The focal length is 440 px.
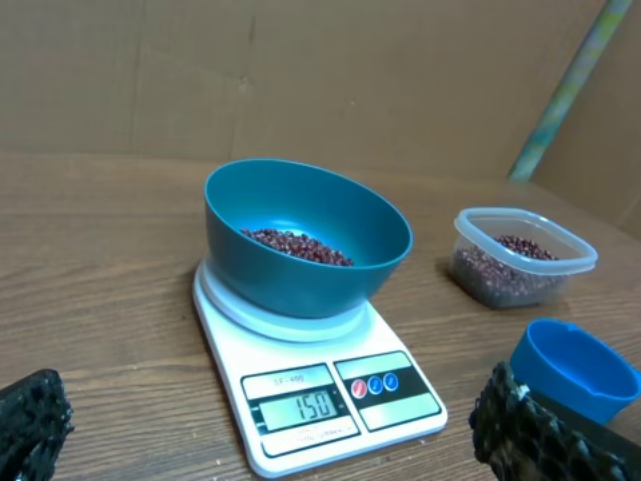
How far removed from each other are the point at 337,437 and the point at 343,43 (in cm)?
56.3

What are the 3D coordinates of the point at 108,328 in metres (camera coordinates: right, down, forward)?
(-0.158, 0.066, 0.311)

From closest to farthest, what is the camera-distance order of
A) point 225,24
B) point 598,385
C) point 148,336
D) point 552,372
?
point 148,336
point 552,372
point 598,385
point 225,24

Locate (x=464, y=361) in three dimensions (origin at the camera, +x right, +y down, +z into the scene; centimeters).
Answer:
(13.0, 11.0, 40.7)

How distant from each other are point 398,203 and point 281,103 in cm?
23.9

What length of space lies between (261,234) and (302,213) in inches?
2.01

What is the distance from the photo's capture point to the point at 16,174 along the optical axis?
45.0cm

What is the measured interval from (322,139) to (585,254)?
40.4 centimetres

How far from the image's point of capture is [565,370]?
41.8 centimetres

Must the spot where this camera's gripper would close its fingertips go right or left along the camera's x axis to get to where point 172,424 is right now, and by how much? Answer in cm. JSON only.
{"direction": "left", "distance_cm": 8.3}

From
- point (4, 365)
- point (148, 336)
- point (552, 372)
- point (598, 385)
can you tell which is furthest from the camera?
point (598, 385)

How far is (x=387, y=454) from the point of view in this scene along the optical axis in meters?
0.296

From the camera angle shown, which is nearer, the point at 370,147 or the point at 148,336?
the point at 148,336

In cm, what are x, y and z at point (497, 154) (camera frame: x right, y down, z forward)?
(37.6, -18.5, 96.5)

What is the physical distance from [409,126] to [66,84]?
1.829ft

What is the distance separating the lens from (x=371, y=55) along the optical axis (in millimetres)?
687

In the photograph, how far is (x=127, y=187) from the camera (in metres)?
0.495

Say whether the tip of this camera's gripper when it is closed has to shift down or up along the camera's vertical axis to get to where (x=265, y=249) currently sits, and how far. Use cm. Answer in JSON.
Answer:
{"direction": "up", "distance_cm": 2.9}

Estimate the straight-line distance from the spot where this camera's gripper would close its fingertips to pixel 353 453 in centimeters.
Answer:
21.1

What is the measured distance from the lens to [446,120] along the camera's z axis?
0.838 m

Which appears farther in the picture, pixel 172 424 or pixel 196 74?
pixel 196 74

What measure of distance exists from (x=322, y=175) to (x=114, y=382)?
0.252m

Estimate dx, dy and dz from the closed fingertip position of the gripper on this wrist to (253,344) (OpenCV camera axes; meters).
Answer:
(-0.039, 0.041, 0.216)

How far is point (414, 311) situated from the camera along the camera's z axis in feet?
1.477

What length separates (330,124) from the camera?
717 millimetres

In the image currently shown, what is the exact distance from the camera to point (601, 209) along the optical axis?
939 mm
